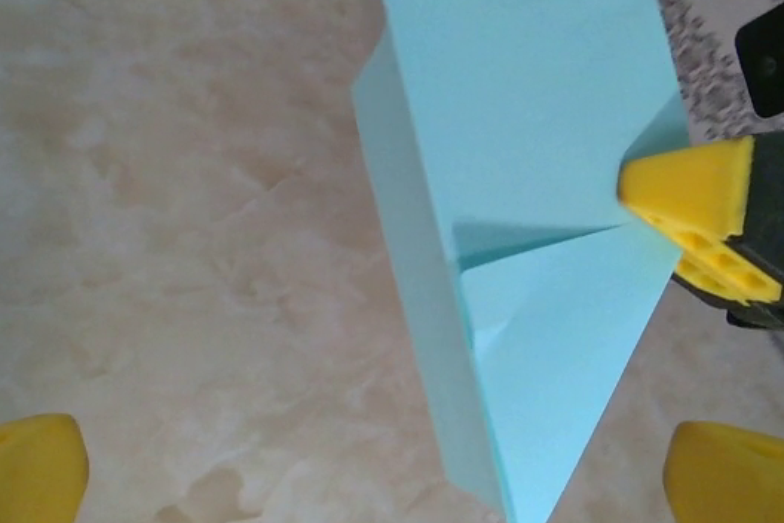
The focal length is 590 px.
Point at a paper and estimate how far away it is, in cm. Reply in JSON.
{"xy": [510, 88], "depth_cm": 19.8}
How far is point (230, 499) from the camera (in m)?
0.261
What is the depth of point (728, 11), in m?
0.663
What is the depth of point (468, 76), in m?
0.197
